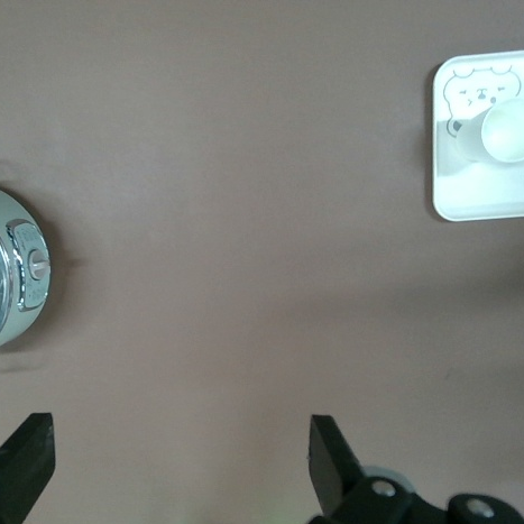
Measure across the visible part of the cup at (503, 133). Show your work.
True size: about 7.5 cm
Edges: (490, 108), (517, 161)
Size in the image = sqrt((517 - 490)^2 + (161 - 108)^2) = 59 px
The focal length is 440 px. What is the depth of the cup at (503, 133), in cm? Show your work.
Depth = focal length * true size / size in the image = 440 * 7.5 / 59 = 55.9 cm
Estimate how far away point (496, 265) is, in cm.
63.3
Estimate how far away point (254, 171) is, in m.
0.63
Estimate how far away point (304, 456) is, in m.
0.69
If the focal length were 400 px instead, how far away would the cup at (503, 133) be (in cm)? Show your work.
Depth = focal length * true size / size in the image = 400 * 7.5 / 59 = 50.8 cm
